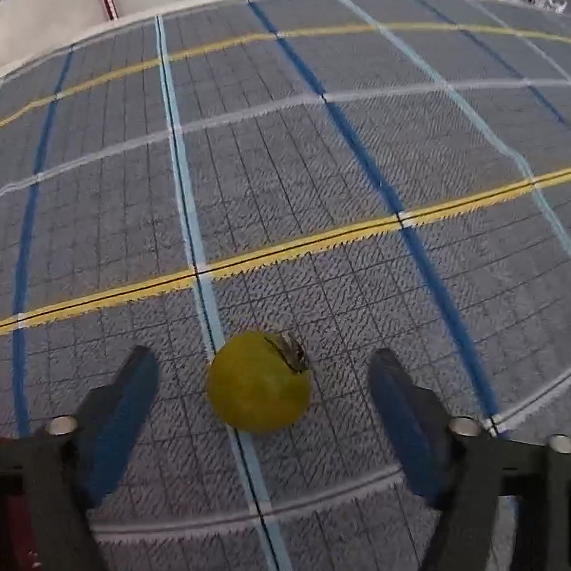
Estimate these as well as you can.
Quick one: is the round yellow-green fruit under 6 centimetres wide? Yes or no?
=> Yes.
